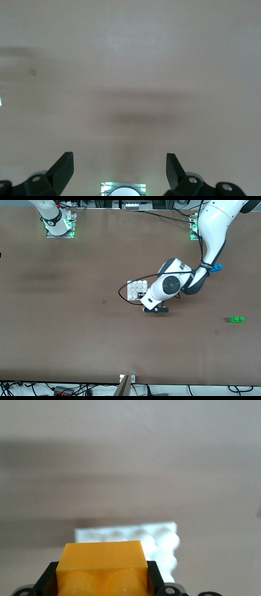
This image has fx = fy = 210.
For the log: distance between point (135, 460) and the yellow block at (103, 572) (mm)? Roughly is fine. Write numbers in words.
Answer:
One hundred thirty-eight millimetres.
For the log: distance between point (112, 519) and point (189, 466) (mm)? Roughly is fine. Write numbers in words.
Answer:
One hundred fifteen millimetres.
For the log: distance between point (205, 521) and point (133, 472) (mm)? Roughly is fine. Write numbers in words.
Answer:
One hundred twenty-seven millimetres.
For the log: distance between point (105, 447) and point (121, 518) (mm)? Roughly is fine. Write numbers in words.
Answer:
Eighty-nine millimetres.
